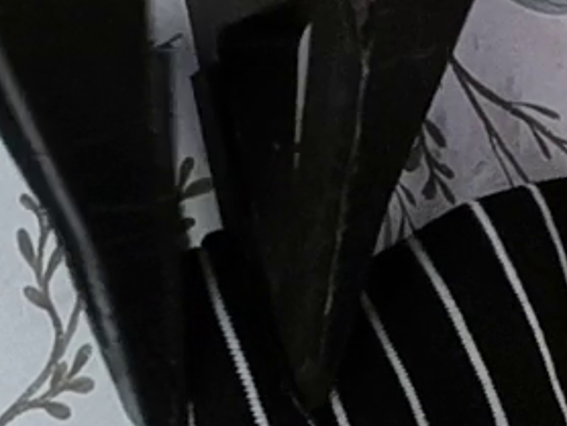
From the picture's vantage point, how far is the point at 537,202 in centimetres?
11.8

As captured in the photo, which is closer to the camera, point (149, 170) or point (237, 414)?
point (149, 170)

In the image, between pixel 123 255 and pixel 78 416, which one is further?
pixel 78 416

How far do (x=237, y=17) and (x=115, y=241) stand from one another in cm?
5.0

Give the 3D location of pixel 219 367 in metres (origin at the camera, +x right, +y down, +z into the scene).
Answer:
(-0.009, 0.022, 0.097)

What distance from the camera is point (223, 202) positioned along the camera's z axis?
0.118 metres

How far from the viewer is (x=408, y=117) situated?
86 millimetres

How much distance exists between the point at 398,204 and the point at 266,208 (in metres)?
0.036

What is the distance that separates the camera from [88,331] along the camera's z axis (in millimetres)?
116

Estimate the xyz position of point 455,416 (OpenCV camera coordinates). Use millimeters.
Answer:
(27, 31, 102)

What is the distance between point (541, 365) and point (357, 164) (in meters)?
0.048

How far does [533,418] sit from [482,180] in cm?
5.2

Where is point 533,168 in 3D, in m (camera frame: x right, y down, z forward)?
(0.051, -0.009, 0.137)

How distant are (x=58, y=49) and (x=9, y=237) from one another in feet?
0.233

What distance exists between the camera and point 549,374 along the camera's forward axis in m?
0.104

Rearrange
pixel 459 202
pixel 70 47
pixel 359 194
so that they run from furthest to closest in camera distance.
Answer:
pixel 459 202
pixel 359 194
pixel 70 47

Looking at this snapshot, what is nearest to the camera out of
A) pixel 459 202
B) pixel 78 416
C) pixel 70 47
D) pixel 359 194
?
pixel 70 47

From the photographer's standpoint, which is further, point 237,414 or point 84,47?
point 237,414

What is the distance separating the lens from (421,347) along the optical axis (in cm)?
10.8

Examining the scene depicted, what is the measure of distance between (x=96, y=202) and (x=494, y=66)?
107 mm

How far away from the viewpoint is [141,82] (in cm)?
6.7

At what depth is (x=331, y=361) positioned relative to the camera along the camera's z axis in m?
0.099

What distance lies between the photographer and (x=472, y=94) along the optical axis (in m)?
0.144
